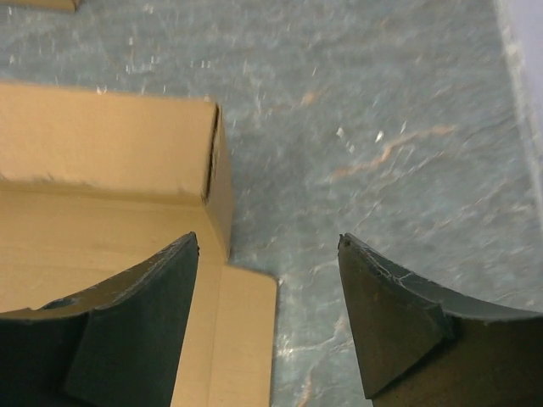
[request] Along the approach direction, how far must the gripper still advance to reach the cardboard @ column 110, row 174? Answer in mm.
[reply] Looking down the gripper's axis, the fingertips are behind the cardboard @ column 110, row 174 by 38mm.
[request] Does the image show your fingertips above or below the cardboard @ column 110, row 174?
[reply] In the image, the fingertips are below the cardboard @ column 110, row 174.
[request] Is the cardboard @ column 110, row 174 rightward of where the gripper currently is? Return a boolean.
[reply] false
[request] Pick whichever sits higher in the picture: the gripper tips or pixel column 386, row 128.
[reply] Pixel column 386, row 128 is higher in the picture.
